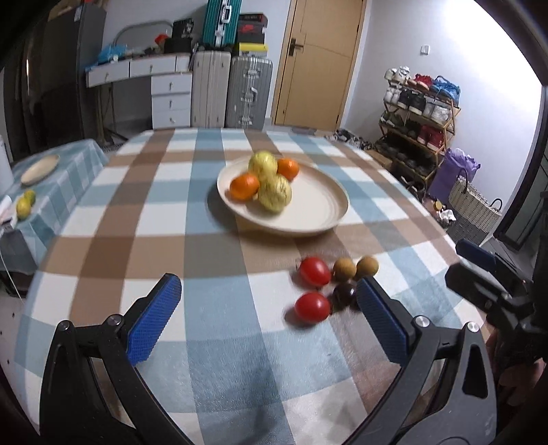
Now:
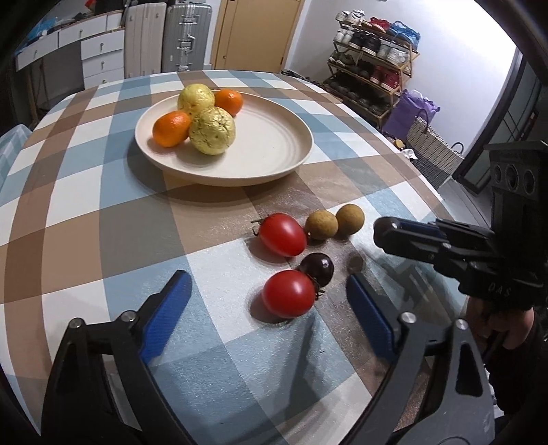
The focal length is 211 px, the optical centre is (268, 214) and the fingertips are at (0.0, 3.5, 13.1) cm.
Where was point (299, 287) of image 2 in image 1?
[320, 303]
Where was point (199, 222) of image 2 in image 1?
[259, 256]
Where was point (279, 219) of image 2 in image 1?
[314, 260]
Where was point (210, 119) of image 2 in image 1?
[274, 185]
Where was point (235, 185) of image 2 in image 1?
[288, 235]
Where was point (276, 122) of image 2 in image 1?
[323, 188]
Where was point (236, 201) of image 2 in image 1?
[287, 246]
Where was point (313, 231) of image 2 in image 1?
[337, 272]
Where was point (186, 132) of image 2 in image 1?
[255, 191]
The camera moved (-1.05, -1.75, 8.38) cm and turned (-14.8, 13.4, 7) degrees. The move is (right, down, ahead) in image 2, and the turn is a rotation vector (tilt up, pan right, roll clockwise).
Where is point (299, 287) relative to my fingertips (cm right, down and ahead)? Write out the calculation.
Same point in image 1: (320, 303)
Lens distortion: too large to triangulate
Estimated depth ≈ 13.1 cm
Right of the camera ≈ 2.0 cm
Down from the camera ≈ 4.8 cm
Offset = (right, down, depth) - fingertips = (2.0, 4.8, 13.1) - (0.0, 3.5, 13.1) = (2.0, 1.3, 0.0) cm
Between the fingers? maybe
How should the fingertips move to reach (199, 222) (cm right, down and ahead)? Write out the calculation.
Same point in image 1: (259, 256)
Lens distortion: small
Corrected for the turn = (259, 256) rotated by (14.8, -13.4, -7) degrees = (211, 205)
Parallax in y = 205 - 222 = -17 px
Pixels from centre = 205 - 214 = -9 px
Depth = (focal length · move down - pixels from centre · move ahead) / parallax = (211 · (-1.75) - (-9) · 8.38) / (-17) = (-369.25 - (-75.42)) / (-17) = -293.83 / (-17) = 17.3 cm
Right of the camera ≈ -5.9 cm
Down from the camera ≈ 0.7 cm
Offset = (right, down, depth) - fingertips = (-5.9, 0.7, 17.3) - (0.0, 3.5, 13.1) = (-5.9, -2.8, 4.2) cm
Between the fingers? no
